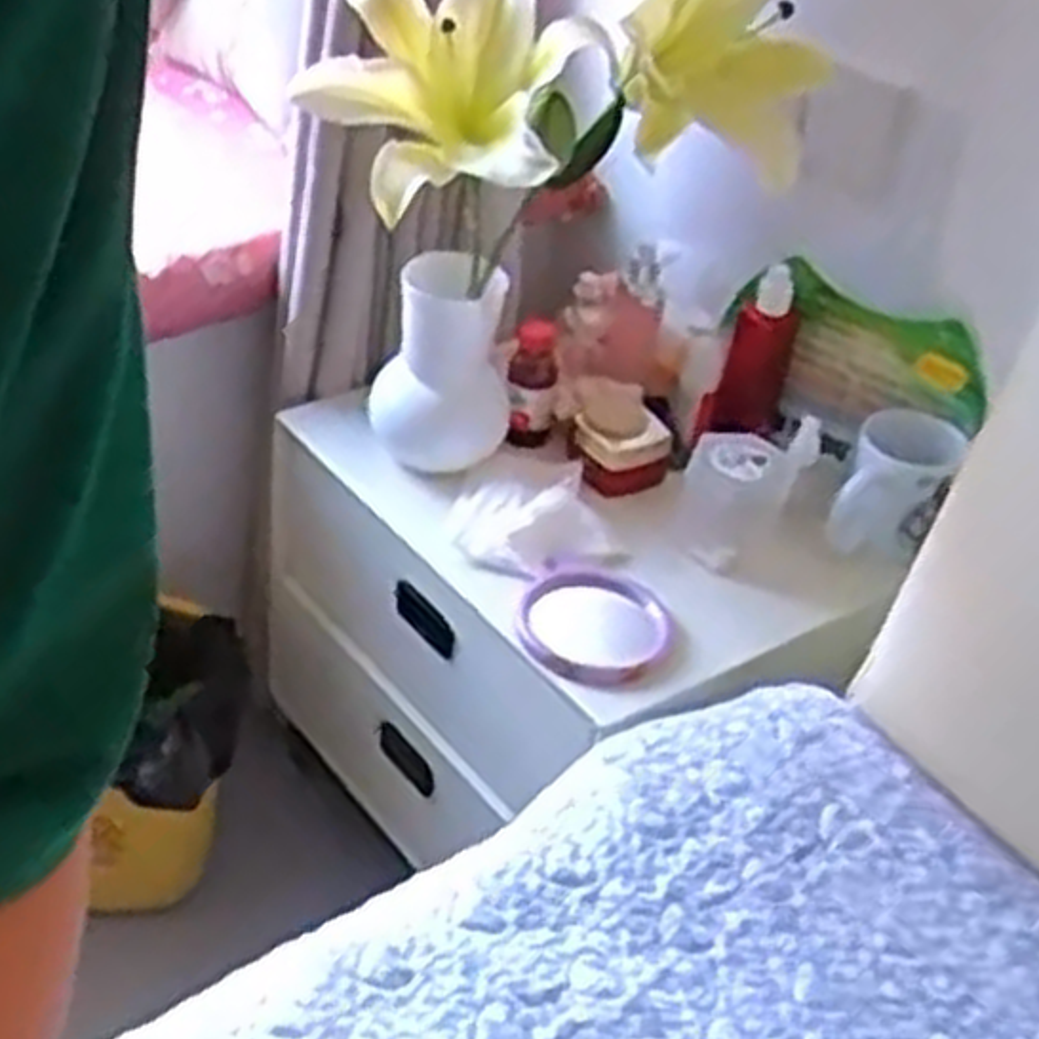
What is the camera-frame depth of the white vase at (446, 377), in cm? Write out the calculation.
Opposite edges: (438, 250), (438, 476)
Physical size parallel to the image plane ≈ 18.0 cm
Size in the image = 476 − 250 = 226 px
Focal length ≈ 1480 px
Depth = focal length × physical size / size in the image = 1480 × 18.0 / 226 = 117.9 cm
